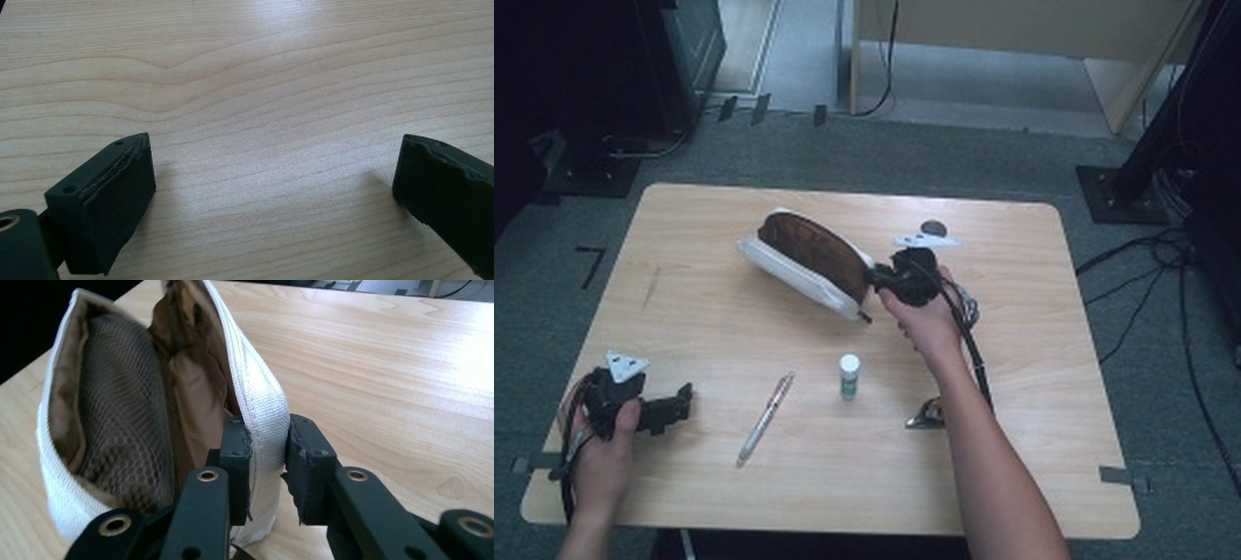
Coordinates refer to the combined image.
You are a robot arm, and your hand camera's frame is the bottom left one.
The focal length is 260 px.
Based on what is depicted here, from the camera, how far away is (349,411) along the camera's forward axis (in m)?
0.194

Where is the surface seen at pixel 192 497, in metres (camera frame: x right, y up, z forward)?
(-0.013, -0.019, 0.061)

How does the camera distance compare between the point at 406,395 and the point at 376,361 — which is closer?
the point at 406,395

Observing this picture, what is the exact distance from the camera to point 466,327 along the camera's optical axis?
0.216 metres

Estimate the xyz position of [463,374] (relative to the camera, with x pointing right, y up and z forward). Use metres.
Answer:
(0.162, 0.034, 0.190)

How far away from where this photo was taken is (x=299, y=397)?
214 millimetres

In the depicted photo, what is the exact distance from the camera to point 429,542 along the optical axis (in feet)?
0.161

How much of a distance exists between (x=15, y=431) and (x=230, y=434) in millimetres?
322

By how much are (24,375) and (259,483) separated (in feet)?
1.386

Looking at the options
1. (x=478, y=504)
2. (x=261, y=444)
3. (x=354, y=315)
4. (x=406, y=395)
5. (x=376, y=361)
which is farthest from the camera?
(x=354, y=315)

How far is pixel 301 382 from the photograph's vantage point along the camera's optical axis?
0.735ft

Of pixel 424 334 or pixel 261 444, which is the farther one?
pixel 424 334

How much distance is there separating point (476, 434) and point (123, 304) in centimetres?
48.4

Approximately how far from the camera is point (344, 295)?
286 mm

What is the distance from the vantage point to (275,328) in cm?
28.1

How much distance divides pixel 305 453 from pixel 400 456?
0.123 meters

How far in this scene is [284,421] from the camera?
9.4 centimetres
